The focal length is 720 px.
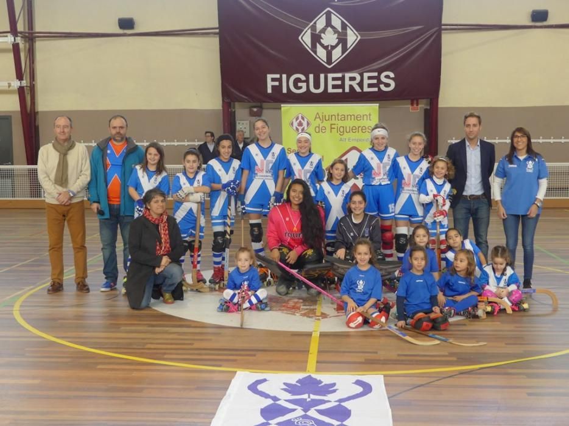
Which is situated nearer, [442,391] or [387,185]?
[442,391]

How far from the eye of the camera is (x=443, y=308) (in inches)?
224

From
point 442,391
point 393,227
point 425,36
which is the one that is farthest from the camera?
point 425,36

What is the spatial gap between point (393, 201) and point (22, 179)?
9.76 meters

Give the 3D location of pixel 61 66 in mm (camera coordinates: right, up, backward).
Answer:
(-4487, 2965, -14422)

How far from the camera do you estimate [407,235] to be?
6953mm

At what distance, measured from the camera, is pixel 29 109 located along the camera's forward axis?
14.5m

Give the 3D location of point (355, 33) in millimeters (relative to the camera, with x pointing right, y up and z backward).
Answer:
(1335, 3375, -13461)

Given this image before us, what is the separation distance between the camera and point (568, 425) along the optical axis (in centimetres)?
352

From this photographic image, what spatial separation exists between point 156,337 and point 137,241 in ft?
3.74

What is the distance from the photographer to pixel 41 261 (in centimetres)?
844

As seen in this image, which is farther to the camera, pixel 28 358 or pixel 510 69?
pixel 510 69

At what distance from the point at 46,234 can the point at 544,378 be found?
8327mm

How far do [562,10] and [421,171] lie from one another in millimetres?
8529

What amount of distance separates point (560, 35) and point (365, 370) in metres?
11.1

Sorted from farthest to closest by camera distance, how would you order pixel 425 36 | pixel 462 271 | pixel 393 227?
pixel 425 36 > pixel 393 227 > pixel 462 271

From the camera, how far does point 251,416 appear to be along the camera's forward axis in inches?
142

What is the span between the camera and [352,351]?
4.80m

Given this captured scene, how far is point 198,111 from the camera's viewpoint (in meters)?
14.3

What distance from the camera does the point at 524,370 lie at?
4.36 metres

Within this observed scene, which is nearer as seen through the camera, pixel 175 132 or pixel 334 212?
pixel 334 212

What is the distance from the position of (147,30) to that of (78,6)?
4.81ft

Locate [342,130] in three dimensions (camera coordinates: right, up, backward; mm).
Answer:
(906, 1285, -11141)
